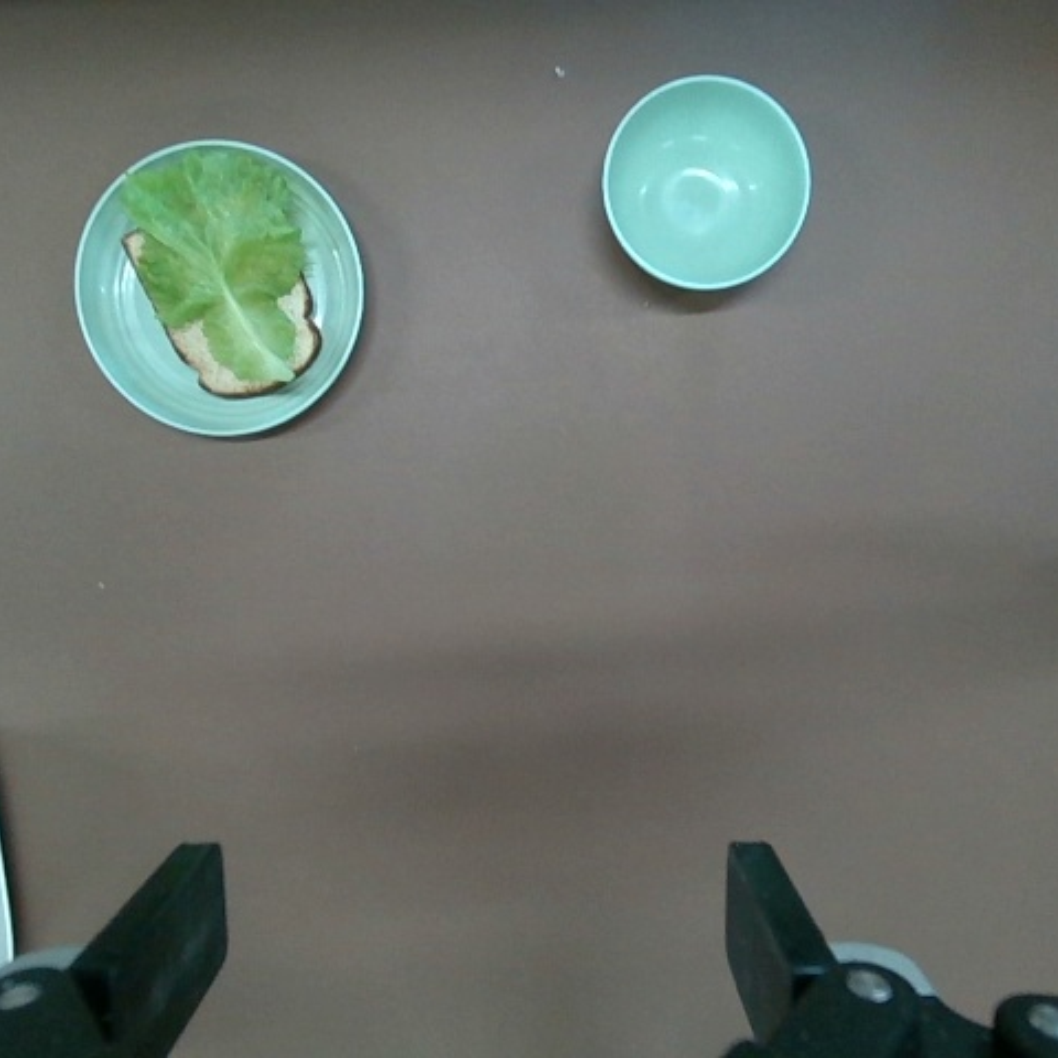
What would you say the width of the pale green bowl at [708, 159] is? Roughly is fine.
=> 14 cm
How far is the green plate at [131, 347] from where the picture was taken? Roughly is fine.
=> 60 cm
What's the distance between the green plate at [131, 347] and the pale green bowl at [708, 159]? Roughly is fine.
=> 42 cm
